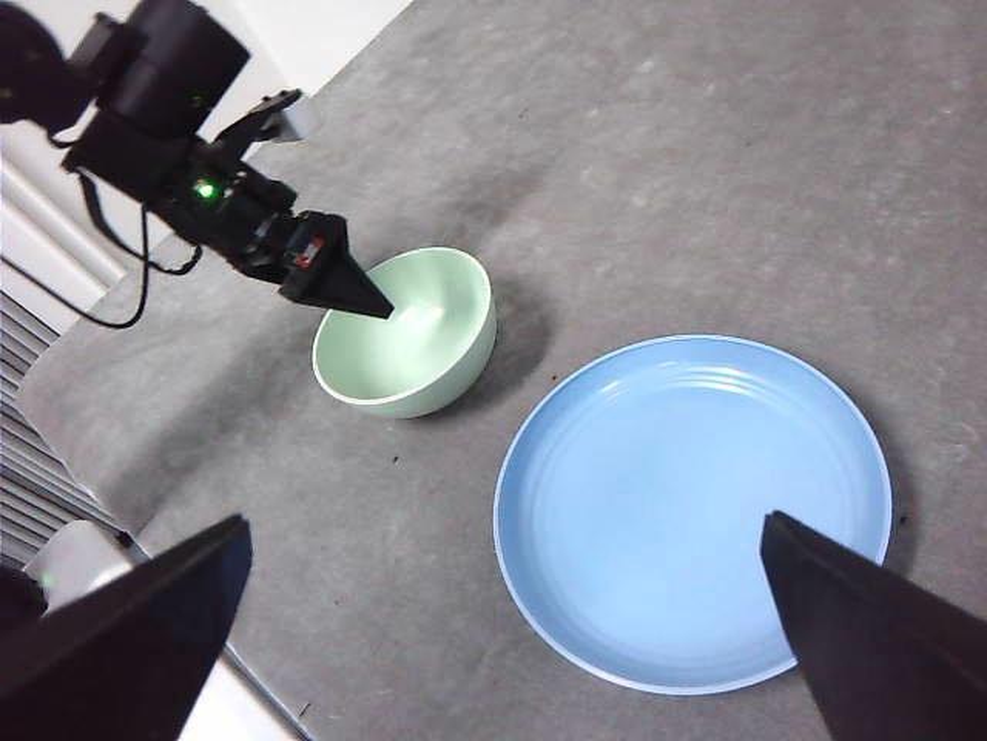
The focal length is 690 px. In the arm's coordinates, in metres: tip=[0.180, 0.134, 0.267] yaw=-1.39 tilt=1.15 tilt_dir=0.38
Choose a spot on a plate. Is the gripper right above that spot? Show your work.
Plate: pixel (694, 511)
Going straight down, the gripper lands: below the picture
Error right in the picture ~ 0.008 m
Error up in the picture ~ 0.132 m
Picture right, in the arm's axes = (cos(yaw), sin(yaw)) = (cos(-1.39), sin(-1.39)) = (0.180, -0.984)
Picture up, in the arm's axes = (-sin(yaw), cos(yaw)) = (0.984, 0.180)
Move = error right * picture right + error up * picture up = 0.008 * (0.180, -0.984) + 0.132 * (0.984, 0.180) = (0.131, 0.016) m
Target = tip + move = (0.180, 0.134) + (0.131, 0.016) = (0.311, 0.150) m
Distance to move = sqrt(0.131**2 + 0.016**2) = 0.132 m
Lined up (within 0.02 m)? 0.132 >= 0.02, so no
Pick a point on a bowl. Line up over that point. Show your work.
Bowl: pixel (409, 331)
Going straight down, the gripper lands: below the picture
Error right in the picture ~ -0.175 m
Error up in the picture ~ 0.320 m
Picture right, in the arm's axes = (cos(yaw), sin(yaw)) = (cos(-1.39), sin(-1.39)) = (0.180, -0.984)
Picture up, in the arm's axes = (-sin(yaw), cos(yaw)) = (0.984, 0.180)
Move = error right * picture right + error up * picture up = -0.175 * (0.180, -0.984) + 0.320 * (0.984, 0.180) = (0.283, 0.230) m
Target = tip + move = (0.180, 0.134) + (0.283, 0.230) = (0.463, 0.364) m
Distance to move = sqrt(0.283**2 + 0.230**2) = 0.365 m
Lined up to begin with (within 0.02 m)? 0.365 >= 0.02, so no
